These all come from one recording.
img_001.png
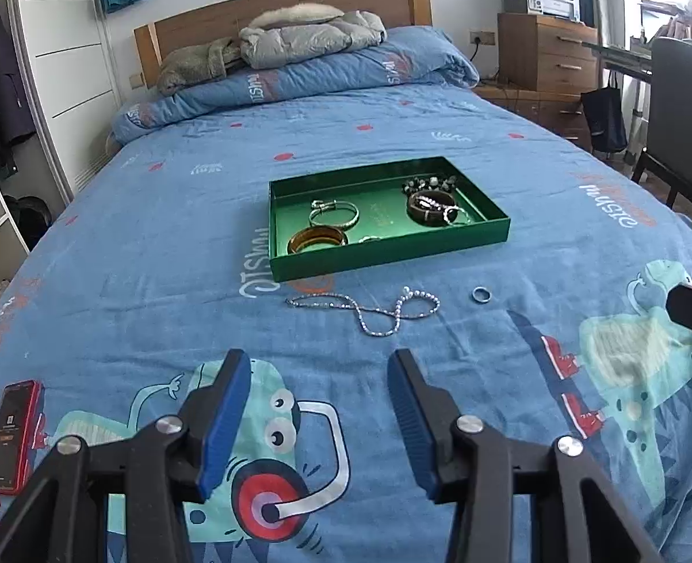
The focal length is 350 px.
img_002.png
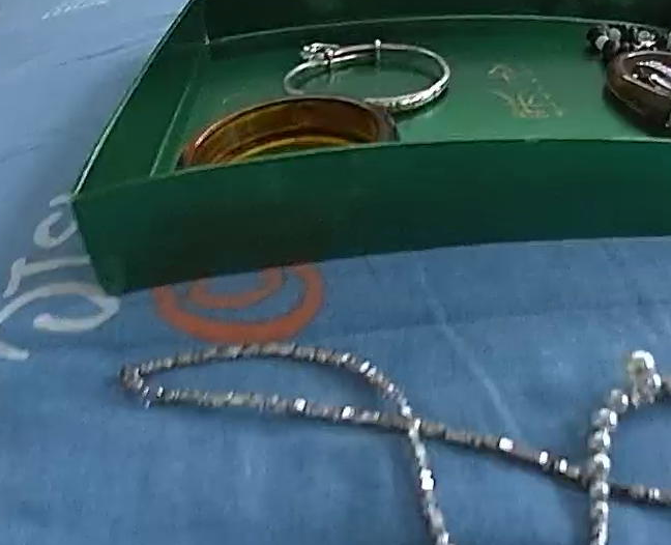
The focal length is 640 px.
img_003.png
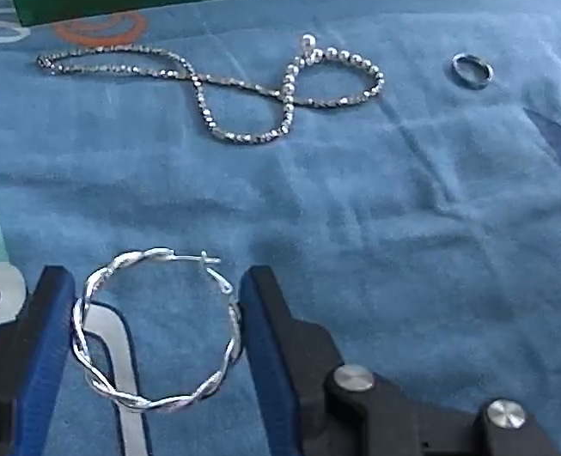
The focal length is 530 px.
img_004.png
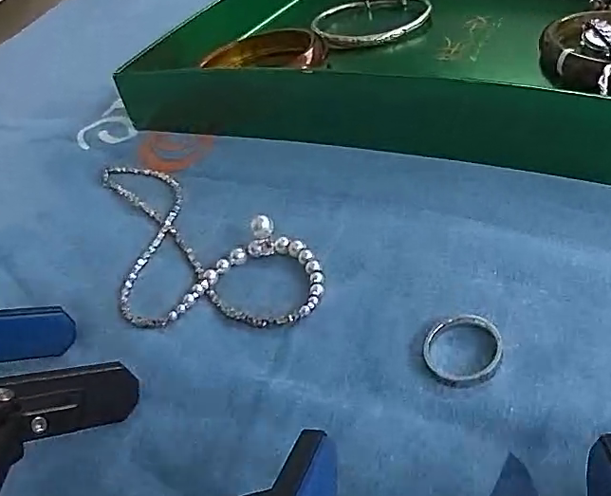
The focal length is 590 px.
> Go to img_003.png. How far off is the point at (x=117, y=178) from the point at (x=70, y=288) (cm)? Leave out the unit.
8.8
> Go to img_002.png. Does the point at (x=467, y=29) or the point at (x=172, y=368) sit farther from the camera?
point at (x=467, y=29)
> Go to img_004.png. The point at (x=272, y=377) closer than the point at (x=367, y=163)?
yes
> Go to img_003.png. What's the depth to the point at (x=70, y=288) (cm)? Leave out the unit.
11.2
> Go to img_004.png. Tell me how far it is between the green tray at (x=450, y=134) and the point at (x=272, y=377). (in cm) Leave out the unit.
10.7
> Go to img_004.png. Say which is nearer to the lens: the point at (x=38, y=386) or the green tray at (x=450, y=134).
point at (x=38, y=386)
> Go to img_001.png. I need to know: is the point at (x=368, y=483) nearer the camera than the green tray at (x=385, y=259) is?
yes
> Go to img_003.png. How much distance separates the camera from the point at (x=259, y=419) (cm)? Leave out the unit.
15.4
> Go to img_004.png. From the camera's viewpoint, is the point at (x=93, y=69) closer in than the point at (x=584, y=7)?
no
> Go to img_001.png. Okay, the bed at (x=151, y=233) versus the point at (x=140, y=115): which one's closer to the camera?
bed at (x=151, y=233)
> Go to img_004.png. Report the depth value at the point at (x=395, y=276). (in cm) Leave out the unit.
17.6
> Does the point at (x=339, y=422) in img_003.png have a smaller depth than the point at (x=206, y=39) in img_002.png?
yes
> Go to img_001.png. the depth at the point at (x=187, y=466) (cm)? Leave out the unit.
6.6
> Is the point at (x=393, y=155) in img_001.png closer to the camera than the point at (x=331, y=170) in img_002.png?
no
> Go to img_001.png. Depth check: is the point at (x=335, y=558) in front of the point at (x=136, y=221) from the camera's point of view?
yes
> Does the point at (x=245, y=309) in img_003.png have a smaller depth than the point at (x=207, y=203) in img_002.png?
yes
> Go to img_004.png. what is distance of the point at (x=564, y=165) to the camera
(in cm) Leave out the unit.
18.7
